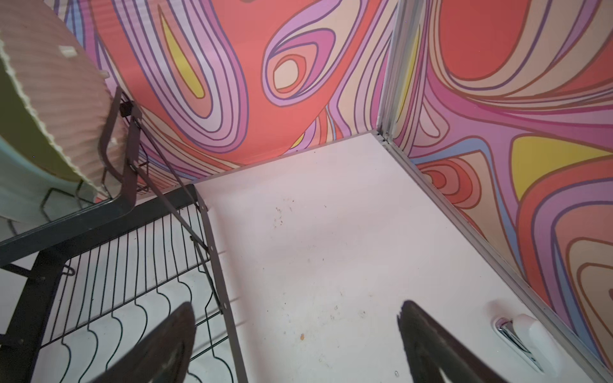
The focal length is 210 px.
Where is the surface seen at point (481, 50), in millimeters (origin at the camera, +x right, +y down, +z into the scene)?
(294, -206, 335)

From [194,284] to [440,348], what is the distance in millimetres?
370

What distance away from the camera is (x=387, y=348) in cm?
29.1

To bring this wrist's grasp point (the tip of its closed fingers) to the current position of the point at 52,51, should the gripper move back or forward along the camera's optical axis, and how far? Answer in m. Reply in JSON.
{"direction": "forward", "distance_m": 0.071}

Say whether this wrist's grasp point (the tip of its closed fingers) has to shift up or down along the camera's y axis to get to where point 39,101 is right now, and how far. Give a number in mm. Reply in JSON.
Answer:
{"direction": "up", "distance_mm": 107}

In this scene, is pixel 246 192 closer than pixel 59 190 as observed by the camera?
No

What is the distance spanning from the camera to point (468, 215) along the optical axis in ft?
1.432

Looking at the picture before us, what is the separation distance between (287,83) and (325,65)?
94 mm

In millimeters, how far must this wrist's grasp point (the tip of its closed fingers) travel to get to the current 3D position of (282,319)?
269

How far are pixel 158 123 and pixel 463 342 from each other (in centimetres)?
65.2

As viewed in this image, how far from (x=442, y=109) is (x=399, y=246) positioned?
0.277 m

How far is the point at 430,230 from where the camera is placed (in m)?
0.391

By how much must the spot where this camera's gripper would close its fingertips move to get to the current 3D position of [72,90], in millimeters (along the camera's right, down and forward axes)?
(-179, -128, 80)

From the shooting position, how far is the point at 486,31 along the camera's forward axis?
321 mm

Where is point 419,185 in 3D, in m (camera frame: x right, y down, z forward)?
(0.271, -0.012, 0.463)

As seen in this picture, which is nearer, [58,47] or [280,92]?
[58,47]

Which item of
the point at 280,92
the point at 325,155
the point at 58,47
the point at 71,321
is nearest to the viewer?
the point at 58,47

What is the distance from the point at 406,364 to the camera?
0.278m

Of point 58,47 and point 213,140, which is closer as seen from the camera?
point 58,47

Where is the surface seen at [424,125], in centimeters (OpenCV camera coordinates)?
(30.0, -14.2, 49.3)

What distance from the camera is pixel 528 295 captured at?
345 millimetres

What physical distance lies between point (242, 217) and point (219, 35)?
1.101ft

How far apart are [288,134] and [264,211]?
0.217 meters

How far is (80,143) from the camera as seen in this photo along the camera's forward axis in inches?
6.65

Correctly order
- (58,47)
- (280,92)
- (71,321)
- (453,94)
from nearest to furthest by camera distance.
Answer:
(58,47)
(71,321)
(453,94)
(280,92)

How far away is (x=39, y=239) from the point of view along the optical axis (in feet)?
0.550

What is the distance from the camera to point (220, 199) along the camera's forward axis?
0.505m
